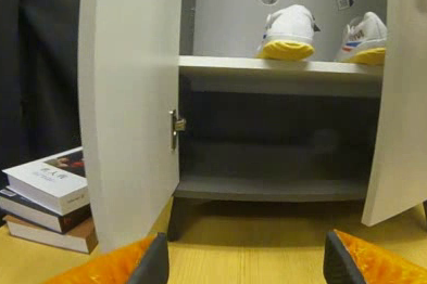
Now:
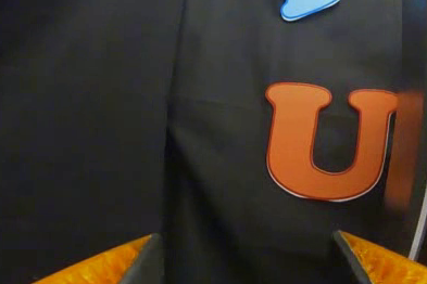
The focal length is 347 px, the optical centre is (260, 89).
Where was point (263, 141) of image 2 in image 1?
hidden
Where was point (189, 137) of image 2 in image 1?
[38, 19]
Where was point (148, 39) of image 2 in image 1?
out of view
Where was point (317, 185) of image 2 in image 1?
hidden
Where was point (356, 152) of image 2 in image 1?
hidden
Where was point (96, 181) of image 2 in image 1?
out of view
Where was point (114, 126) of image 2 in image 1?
out of view
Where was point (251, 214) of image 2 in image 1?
hidden
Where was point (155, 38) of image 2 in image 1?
out of view
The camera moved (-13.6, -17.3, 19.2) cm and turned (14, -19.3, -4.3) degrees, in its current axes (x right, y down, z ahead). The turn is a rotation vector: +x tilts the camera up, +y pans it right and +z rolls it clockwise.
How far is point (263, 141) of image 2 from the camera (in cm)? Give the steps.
In image 1: hidden, so can't triangulate
Depth ≈ 83.9 cm
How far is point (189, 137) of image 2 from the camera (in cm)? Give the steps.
In image 1: (38, 19)
Lens distortion: too large to triangulate
Depth ≈ 86.2 cm
